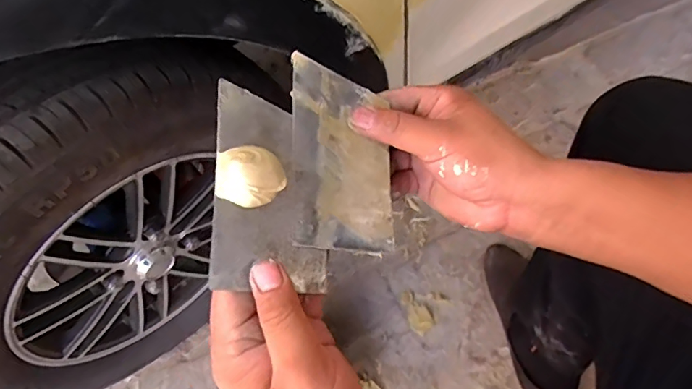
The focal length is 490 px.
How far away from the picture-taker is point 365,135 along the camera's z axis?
0.350 meters

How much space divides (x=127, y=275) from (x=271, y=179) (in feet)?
1.433

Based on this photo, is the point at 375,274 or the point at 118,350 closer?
the point at 118,350

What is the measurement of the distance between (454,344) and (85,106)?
2.198 feet

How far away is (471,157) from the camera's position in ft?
1.061

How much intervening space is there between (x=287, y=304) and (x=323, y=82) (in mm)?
163

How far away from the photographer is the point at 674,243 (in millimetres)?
335

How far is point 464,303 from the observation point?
2.859ft

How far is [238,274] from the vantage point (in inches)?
11.00

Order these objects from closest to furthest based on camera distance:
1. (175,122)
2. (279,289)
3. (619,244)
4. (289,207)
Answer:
(279,289) → (289,207) → (619,244) → (175,122)

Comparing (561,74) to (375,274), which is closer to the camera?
(375,274)

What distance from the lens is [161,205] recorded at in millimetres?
615

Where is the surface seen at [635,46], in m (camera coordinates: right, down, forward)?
(0.658, -0.337, 1.121)

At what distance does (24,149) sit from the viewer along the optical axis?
1.332 ft

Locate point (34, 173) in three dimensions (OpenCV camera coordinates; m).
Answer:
(-0.260, -0.018, 0.411)

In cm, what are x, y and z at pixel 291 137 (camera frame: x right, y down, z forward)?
(-3.6, -3.8, 32.6)

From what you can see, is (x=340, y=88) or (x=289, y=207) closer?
(x=289, y=207)

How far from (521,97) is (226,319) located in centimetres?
94.5

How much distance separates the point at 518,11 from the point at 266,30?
1.592 metres

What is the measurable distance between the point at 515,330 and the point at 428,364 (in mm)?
161

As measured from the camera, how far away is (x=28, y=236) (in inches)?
17.30

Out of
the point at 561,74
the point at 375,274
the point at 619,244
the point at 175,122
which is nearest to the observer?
the point at 619,244

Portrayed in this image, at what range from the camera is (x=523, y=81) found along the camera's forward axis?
1.075m
